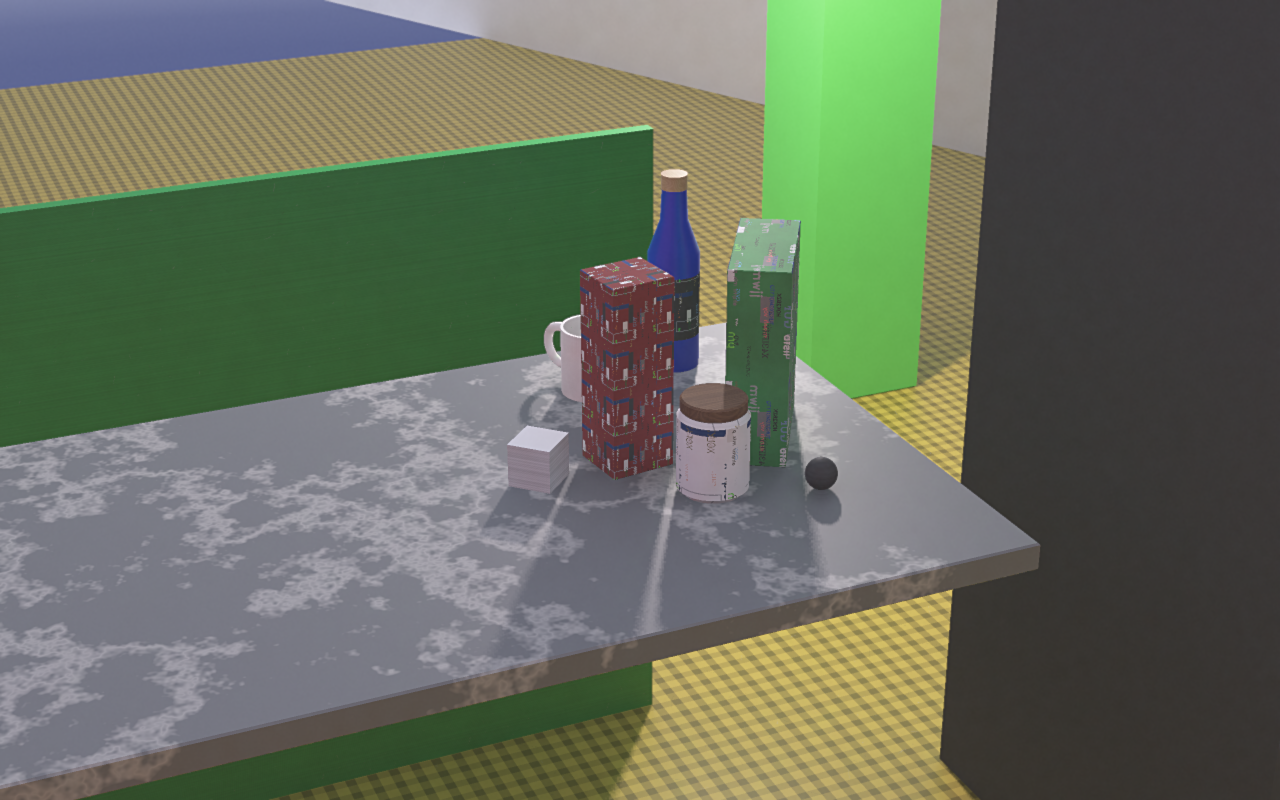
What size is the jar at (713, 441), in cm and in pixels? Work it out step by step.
Real span: about 12.0 cm
Endpoints: (713, 383), (713, 503)
Span in pixels = 503 - 383 = 120 px
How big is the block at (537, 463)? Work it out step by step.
Real span: about 6.6 cm
Endpoints: (537, 427), (537, 491)
Span in pixels = 491 - 427 = 64 px
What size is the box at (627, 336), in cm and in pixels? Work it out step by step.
Real span: about 22.3 cm
Endpoints: (627, 260), (627, 476)
Span in pixels = 476 - 260 = 216 px
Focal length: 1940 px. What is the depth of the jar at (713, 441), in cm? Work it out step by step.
Distance from the camera = focal length * real span / span in pixels = 1940 * 12.0 / 120 = 194.0 cm
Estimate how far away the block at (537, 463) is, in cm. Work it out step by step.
Distance from the camera = focal length * real span / span in pixels = 1940 * 6.6 / 64 = 200.1 cm
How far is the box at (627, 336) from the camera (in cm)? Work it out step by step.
Distance from the camera = focal length * real span / span in pixels = 1940 * 22.3 / 216 = 200.3 cm
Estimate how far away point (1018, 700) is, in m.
2.613
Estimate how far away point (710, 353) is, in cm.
229.7
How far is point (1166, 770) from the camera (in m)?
2.327
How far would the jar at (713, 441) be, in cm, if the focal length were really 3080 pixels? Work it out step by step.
Distance from the camera = focal length * real span / span in pixels = 3080 * 12.0 / 120 = 308.0 cm
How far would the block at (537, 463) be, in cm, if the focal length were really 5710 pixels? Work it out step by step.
Distance from the camera = focal length * real span / span in pixels = 5710 * 6.6 / 64 = 588.8 cm
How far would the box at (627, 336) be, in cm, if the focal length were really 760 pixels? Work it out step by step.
Distance from the camera = focal length * real span / span in pixels = 760 * 22.3 / 216 = 78.5 cm
